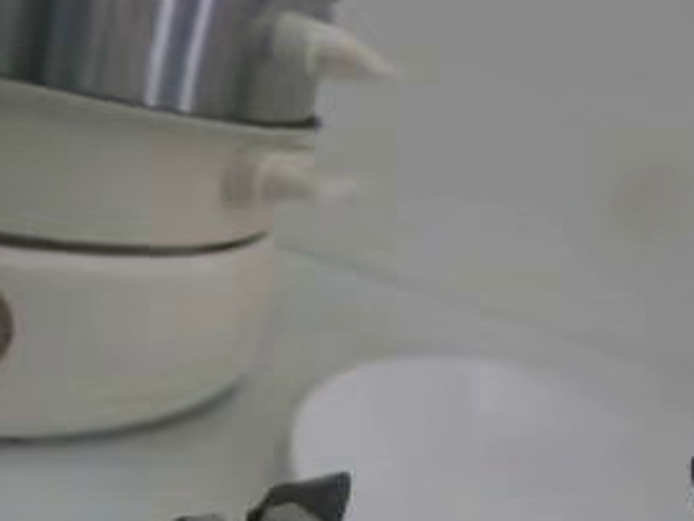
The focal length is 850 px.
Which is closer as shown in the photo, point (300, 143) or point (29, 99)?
point (29, 99)

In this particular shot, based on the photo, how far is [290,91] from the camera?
0.39 m

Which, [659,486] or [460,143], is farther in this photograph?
[460,143]

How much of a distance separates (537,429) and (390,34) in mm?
391

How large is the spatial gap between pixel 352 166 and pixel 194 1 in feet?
1.40

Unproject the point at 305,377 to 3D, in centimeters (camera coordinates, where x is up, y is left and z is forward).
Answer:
(-7.0, 2.3, 51.5)

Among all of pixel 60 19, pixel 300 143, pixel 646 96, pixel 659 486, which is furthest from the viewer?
pixel 646 96

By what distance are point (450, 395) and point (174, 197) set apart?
0.681 feet

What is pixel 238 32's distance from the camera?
35.9cm

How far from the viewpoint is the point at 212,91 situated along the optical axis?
14.04 inches

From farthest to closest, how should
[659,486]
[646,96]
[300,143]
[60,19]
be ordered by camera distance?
[646,96], [659,486], [300,143], [60,19]

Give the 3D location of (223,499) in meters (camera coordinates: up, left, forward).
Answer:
(-0.101, 0.051, 0.368)

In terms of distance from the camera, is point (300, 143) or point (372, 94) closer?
point (300, 143)

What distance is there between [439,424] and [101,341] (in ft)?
0.61

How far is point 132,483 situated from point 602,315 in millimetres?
484

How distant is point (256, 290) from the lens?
445mm

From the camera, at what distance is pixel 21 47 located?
31.6 cm

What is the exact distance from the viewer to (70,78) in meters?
0.32

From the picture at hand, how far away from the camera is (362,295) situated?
704 mm

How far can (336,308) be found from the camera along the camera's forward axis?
654 mm

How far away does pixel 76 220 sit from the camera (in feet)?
1.13

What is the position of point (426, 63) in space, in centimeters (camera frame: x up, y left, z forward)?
(16.9, -7.1, 73.6)

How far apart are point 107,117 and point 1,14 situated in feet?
0.15
